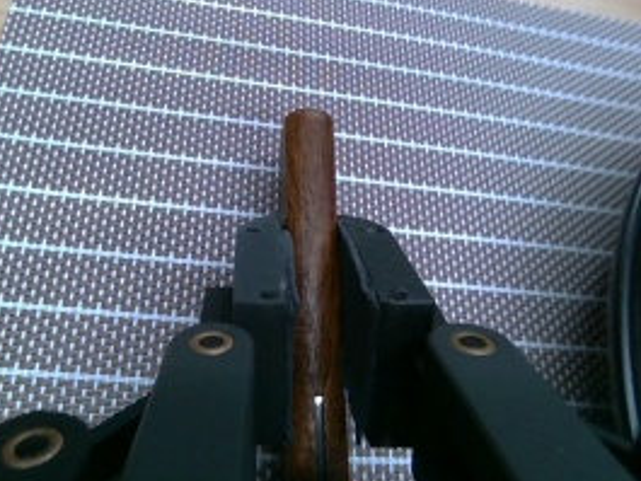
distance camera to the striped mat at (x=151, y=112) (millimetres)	125
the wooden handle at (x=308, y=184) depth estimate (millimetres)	96
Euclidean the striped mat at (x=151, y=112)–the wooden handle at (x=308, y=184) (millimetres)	53
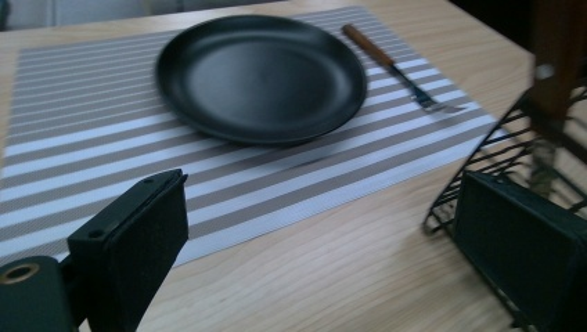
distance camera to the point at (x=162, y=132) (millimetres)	270
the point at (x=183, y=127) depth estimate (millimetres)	275
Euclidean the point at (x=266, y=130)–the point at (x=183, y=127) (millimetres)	76
